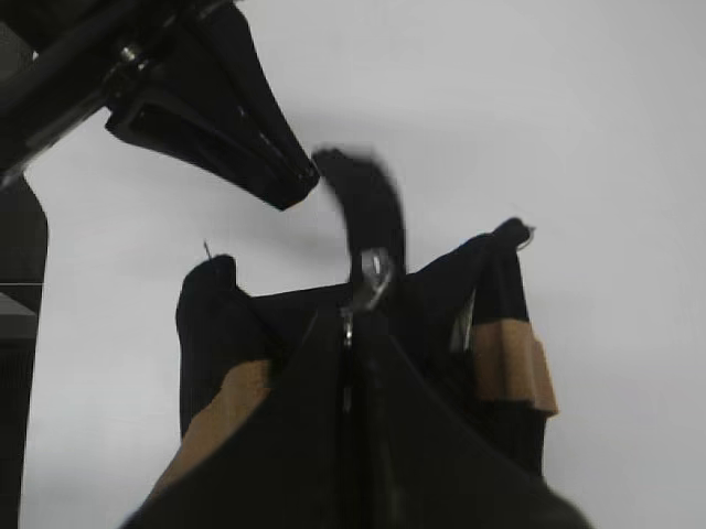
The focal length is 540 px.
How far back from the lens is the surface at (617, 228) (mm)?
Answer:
Measured from the camera, the surface at (617, 228) is 400 mm away.
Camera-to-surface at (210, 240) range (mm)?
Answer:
As far as I can tell, the surface at (210, 240) is 356 mm from the camera.
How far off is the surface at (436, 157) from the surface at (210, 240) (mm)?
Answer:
The direct distance between the surface at (210, 240) and the surface at (436, 157) works out to 172 mm.
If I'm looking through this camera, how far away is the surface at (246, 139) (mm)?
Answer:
The surface at (246, 139) lies at roughly 178 mm from the camera.
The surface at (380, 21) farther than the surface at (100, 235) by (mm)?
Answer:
The surface at (380, 21) is more remote from the camera than the surface at (100, 235) by 82 mm.
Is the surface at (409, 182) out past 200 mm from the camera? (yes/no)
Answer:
Yes
